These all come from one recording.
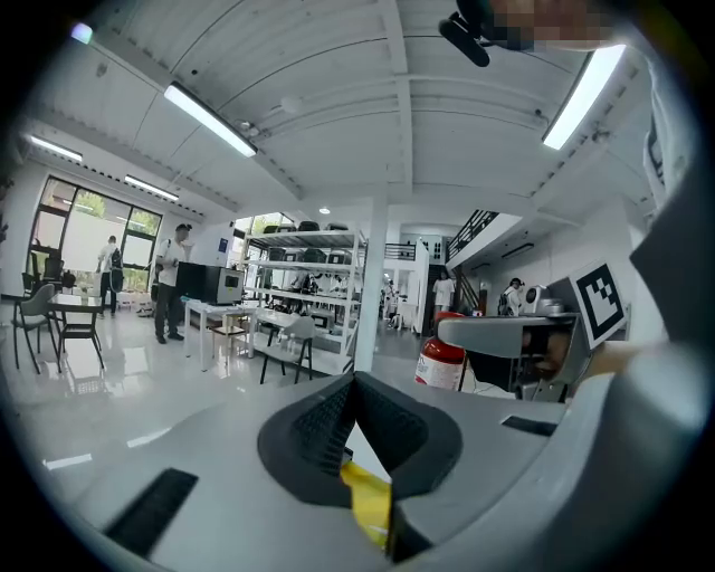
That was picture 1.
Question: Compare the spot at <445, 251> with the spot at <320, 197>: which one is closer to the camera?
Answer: The spot at <320, 197>.

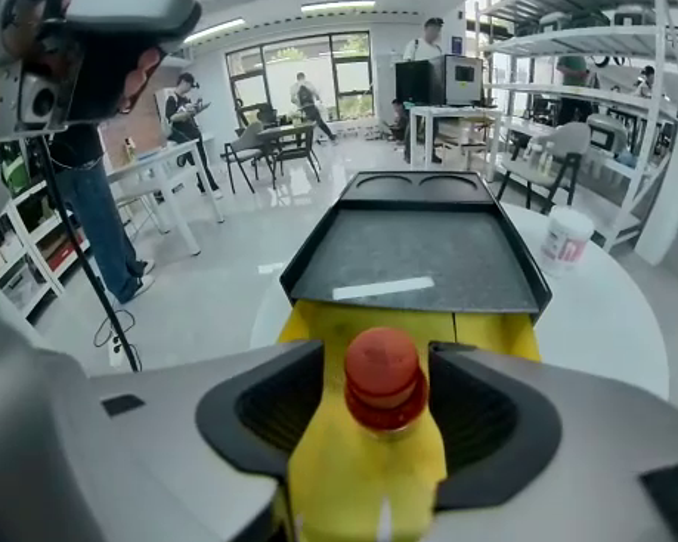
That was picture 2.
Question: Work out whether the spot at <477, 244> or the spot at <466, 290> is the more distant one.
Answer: The spot at <477, 244>.

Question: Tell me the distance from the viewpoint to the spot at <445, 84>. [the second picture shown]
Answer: 1.38 m.

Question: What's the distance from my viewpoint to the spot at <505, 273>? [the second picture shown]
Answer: 0.16 m.

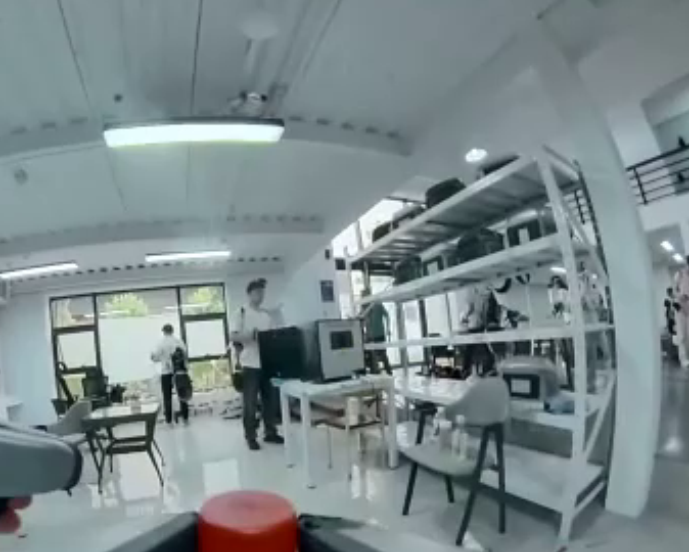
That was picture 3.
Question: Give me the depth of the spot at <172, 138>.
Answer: 1.85 m.

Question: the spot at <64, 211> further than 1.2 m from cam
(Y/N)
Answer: Y.

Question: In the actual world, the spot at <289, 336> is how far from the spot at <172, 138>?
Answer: 1.77 m.

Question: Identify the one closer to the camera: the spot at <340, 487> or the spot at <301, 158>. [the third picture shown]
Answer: The spot at <340, 487>.

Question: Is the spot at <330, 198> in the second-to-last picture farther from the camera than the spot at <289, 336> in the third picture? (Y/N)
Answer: N.

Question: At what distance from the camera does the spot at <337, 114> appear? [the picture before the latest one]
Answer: 4.71 m.

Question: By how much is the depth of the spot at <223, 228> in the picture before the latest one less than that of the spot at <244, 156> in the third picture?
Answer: 0.86 m.

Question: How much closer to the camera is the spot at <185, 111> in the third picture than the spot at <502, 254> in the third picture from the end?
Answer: 1.67 m.

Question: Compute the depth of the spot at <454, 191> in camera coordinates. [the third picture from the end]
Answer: 2.17 m.

